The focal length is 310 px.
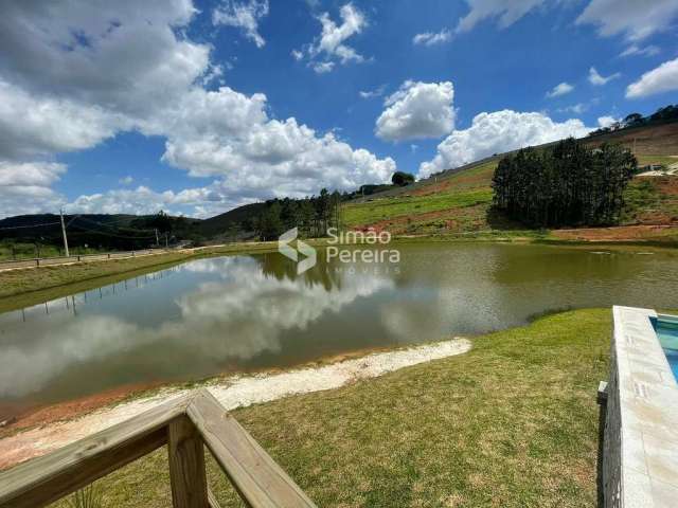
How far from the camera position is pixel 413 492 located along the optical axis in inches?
155

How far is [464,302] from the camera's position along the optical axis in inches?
620

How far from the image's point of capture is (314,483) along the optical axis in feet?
14.2

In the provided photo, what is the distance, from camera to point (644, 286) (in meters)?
16.4

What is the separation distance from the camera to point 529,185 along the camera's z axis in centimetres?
5416

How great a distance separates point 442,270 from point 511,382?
19.0 meters

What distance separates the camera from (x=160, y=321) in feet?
52.6

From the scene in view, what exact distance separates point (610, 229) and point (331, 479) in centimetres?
5051

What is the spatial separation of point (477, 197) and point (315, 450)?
72830 millimetres

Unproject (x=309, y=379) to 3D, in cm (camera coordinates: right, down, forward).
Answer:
(-85, 368, 903)

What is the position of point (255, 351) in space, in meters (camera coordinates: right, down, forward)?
(-3.15, 3.71, 11.66)

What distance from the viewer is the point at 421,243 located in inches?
1828

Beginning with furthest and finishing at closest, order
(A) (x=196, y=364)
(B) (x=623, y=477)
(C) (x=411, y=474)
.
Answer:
(A) (x=196, y=364)
(C) (x=411, y=474)
(B) (x=623, y=477)

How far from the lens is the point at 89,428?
299 inches

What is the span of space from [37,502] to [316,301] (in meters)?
17.1

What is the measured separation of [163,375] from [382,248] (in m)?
36.5

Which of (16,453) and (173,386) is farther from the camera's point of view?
(173,386)

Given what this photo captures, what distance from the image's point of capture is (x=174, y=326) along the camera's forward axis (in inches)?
593

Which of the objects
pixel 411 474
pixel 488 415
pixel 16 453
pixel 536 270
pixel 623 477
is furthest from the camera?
pixel 536 270

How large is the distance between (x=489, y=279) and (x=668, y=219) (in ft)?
122

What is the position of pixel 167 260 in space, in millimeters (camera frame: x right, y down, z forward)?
(-24959, 1005, 44969)

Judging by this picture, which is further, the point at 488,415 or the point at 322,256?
the point at 322,256

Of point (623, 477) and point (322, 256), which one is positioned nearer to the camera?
point (623, 477)
